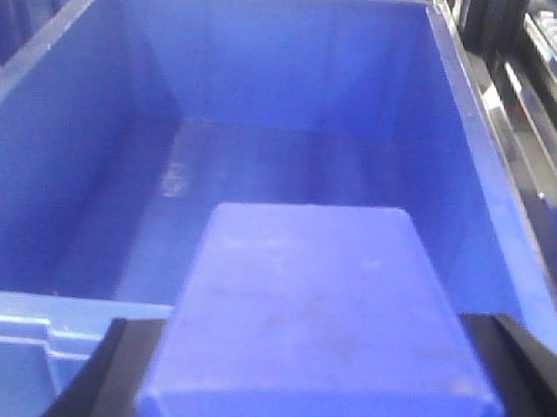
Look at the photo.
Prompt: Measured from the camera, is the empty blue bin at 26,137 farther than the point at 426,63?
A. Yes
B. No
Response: B

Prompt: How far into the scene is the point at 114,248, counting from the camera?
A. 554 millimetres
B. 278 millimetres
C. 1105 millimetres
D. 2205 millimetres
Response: A

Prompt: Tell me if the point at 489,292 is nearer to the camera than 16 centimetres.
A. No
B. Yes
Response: A

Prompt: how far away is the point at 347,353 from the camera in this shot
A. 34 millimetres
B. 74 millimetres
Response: B

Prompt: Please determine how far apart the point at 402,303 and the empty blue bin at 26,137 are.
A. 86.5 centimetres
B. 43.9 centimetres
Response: B

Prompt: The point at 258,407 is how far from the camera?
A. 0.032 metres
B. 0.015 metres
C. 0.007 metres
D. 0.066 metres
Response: D

